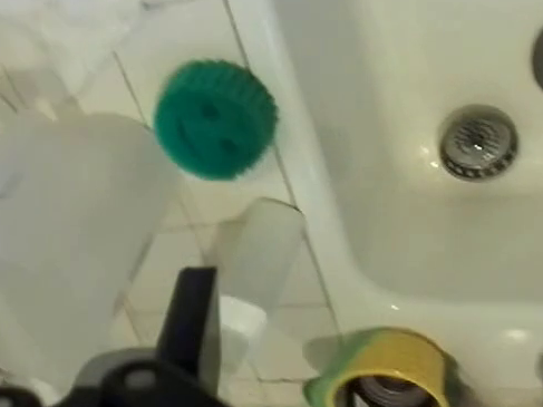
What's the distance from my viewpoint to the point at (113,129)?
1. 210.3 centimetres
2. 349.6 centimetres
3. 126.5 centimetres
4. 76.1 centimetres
4. 76.1 centimetres
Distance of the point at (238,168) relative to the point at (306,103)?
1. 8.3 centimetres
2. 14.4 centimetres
1. 8.3 centimetres
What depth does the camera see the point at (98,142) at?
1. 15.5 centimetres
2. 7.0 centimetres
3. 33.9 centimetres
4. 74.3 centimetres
4. 74.3 centimetres
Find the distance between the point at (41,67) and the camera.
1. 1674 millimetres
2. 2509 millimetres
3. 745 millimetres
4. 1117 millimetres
3. 745 millimetres
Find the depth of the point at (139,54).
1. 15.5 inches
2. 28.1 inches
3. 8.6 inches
2. 28.1 inches
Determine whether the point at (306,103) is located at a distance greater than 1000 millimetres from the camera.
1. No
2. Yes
1. No
